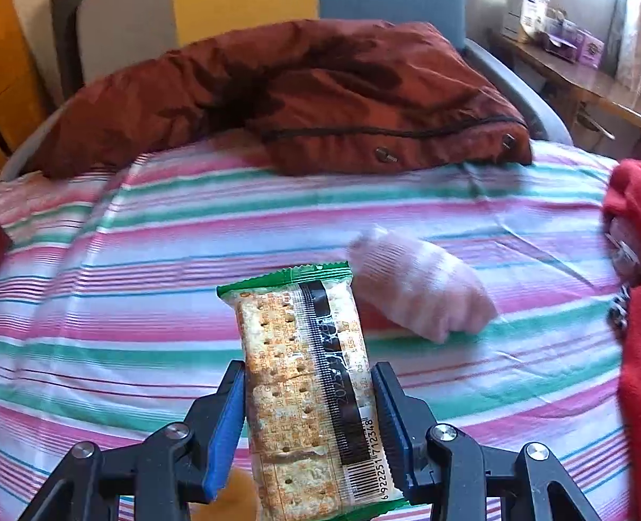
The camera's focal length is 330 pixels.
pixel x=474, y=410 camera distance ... 170 millimetres
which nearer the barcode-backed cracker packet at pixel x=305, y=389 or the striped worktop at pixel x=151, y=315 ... The barcode-backed cracker packet
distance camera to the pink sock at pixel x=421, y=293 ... 185 millimetres
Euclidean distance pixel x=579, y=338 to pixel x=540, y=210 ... 139 millimetres
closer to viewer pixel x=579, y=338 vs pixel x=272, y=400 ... Pixel x=272, y=400
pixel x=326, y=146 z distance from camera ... 297 millimetres
